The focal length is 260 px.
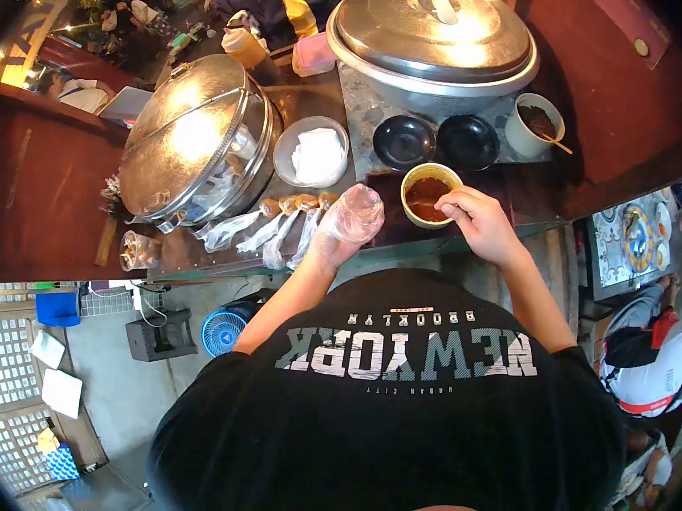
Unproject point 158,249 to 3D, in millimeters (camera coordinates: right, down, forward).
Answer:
(-528, -25, 627)

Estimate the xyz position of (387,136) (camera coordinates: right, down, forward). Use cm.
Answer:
(8.7, -22.8, 46.1)

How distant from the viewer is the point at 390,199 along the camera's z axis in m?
0.503

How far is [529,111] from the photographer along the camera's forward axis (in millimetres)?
359

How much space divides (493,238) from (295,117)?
1.689 feet

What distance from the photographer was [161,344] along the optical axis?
1.471m

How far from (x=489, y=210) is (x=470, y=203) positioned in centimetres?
2.6

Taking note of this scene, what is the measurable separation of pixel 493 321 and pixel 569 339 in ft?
0.673

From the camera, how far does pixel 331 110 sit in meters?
0.534

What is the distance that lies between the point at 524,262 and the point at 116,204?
0.945 m

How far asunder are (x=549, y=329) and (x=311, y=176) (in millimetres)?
492

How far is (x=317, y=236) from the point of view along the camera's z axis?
419mm

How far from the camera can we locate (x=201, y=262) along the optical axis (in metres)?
0.596

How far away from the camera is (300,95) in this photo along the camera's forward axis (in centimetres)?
55.8

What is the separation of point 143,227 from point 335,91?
0.634 m

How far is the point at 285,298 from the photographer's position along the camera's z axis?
1.326 feet

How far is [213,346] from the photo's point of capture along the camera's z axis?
0.872 meters

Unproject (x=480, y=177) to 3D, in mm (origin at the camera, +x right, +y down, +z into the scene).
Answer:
(275, -157, 452)
